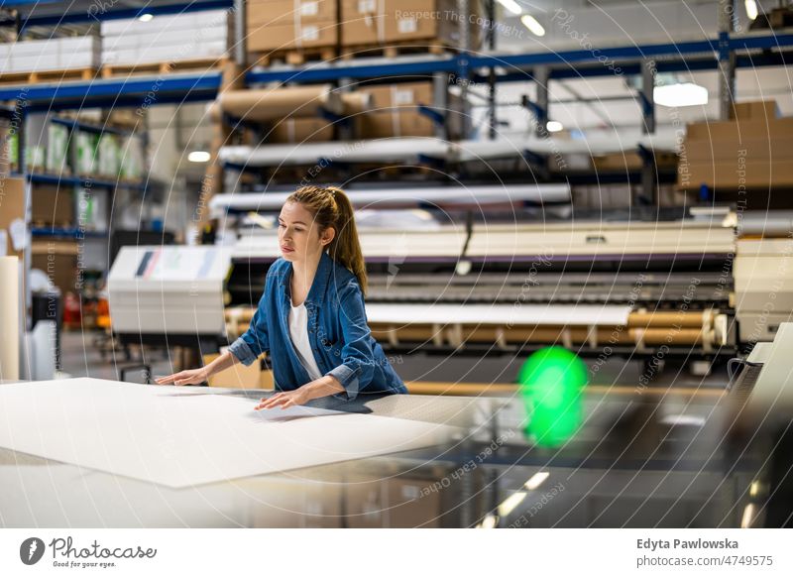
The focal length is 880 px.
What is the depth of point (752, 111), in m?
4.742
